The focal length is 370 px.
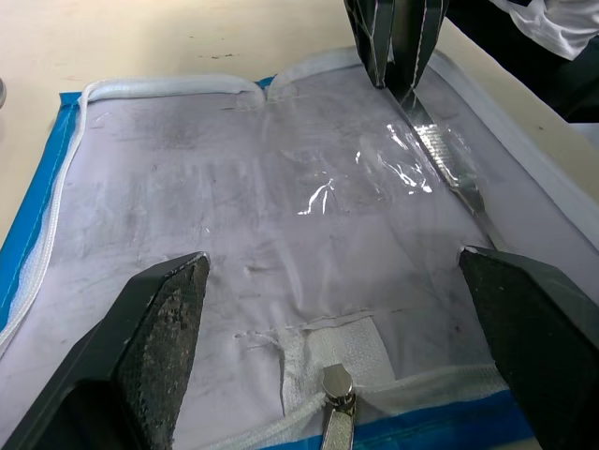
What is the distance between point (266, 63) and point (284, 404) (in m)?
0.173

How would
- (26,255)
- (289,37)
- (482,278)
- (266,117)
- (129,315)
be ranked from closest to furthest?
(129,315)
(482,278)
(26,255)
(266,117)
(289,37)

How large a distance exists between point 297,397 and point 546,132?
0.462 ft

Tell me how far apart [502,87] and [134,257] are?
0.174m

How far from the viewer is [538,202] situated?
0.117 meters

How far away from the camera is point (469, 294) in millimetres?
98

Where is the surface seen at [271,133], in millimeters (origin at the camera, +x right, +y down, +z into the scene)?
(-11, -36, 147)

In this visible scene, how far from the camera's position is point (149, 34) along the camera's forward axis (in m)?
0.225

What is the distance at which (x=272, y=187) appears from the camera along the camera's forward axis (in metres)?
0.126

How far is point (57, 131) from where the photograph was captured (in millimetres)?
152

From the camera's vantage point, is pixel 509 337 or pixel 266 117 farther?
pixel 266 117

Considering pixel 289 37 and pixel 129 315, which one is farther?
pixel 289 37

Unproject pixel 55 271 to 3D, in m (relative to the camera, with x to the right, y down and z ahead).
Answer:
(-0.071, 0.014, 0.105)

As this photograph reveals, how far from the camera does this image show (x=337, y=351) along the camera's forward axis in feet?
0.294

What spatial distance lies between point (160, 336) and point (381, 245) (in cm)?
6.6

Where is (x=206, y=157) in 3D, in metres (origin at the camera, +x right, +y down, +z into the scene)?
(-0.035, -0.025, 0.139)

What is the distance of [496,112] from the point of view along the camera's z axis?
155mm

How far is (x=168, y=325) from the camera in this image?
0.071 meters

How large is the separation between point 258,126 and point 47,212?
0.082 m

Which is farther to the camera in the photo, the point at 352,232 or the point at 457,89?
the point at 457,89

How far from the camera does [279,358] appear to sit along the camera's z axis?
0.292 feet

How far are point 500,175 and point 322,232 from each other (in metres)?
0.066

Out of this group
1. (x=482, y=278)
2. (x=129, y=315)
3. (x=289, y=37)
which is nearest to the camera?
(x=129, y=315)
